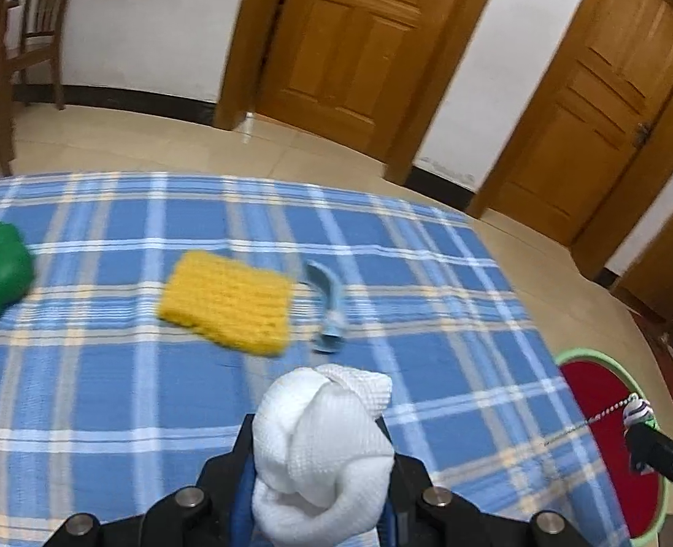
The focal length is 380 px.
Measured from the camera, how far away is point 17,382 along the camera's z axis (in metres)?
0.15

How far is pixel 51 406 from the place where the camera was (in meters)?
0.15

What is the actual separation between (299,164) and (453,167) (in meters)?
0.74

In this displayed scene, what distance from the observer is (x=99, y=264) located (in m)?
0.23

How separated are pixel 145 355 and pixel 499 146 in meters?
1.81

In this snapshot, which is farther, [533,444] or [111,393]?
[533,444]

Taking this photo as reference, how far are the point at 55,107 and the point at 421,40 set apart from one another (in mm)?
2007

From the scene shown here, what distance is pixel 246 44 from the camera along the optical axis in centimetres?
149.6

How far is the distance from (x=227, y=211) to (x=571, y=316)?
5.730ft

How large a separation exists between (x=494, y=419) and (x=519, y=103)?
1692 millimetres

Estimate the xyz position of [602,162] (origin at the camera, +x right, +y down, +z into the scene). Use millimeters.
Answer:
(1562, -718, 1767)

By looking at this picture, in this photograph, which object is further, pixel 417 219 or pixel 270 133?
pixel 270 133

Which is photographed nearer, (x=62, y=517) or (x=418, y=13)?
(x=62, y=517)

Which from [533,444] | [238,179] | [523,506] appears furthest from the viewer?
[238,179]

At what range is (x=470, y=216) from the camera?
1.87 meters

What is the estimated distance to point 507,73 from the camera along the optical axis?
1.39 metres

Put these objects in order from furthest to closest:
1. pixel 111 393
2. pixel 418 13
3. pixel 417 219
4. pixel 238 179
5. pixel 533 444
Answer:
pixel 418 13
pixel 417 219
pixel 238 179
pixel 533 444
pixel 111 393

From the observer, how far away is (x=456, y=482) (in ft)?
0.63

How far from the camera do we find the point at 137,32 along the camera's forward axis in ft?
4.63

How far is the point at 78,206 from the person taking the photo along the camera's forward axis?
0.872ft

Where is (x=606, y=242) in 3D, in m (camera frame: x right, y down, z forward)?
(1.626, -0.252, 1.858)

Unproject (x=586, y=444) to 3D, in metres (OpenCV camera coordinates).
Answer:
(0.217, 0.135, 0.245)

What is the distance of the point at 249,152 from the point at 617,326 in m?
2.15
